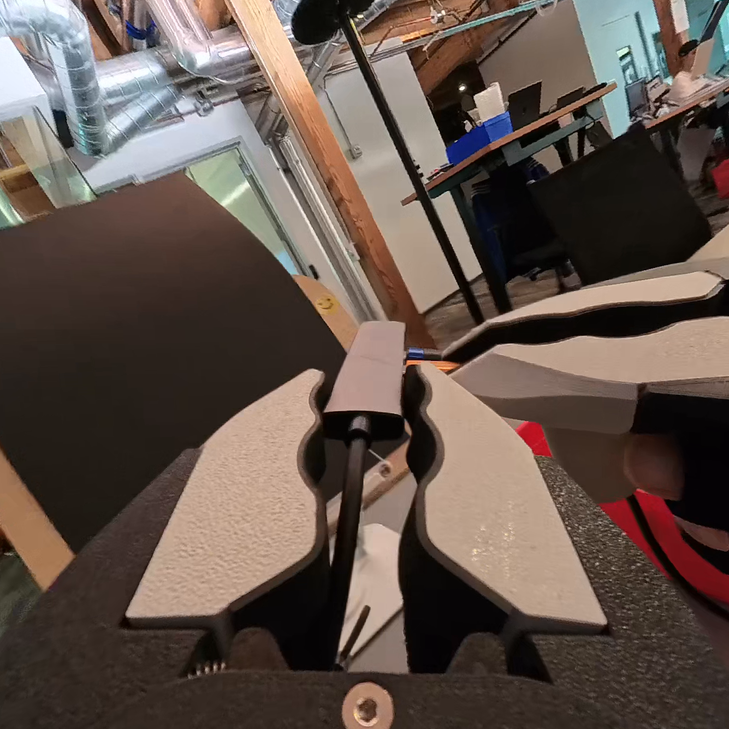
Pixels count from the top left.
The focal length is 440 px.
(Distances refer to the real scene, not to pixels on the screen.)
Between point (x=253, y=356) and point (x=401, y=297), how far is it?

~286.8 centimeters

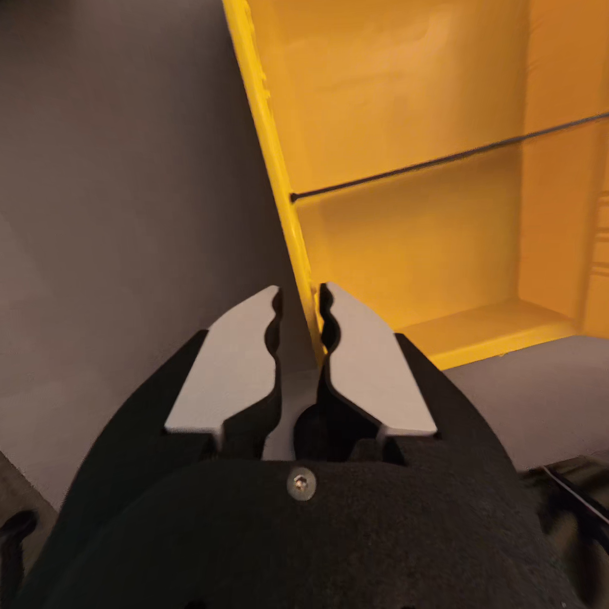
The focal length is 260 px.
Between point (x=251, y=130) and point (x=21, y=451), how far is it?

~35.5 centimeters

